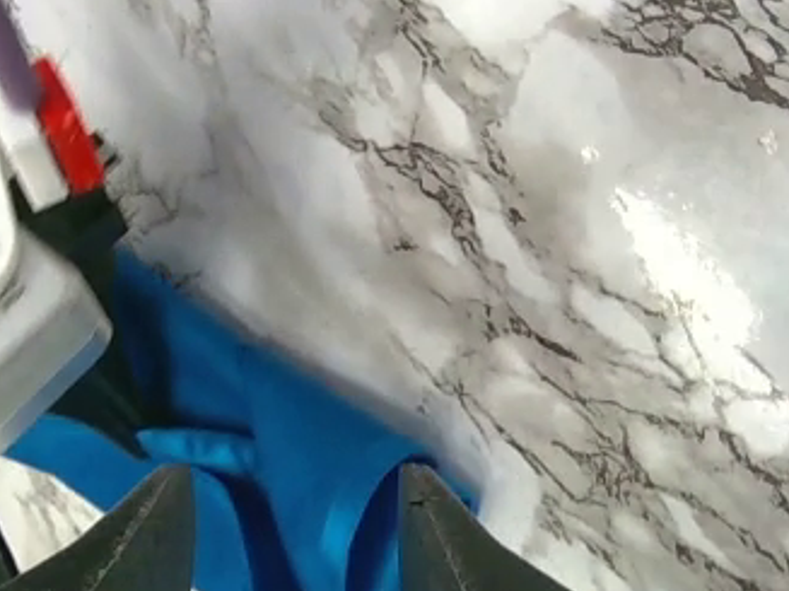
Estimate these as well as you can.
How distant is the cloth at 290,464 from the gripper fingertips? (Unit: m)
Looks like 0.109 m.

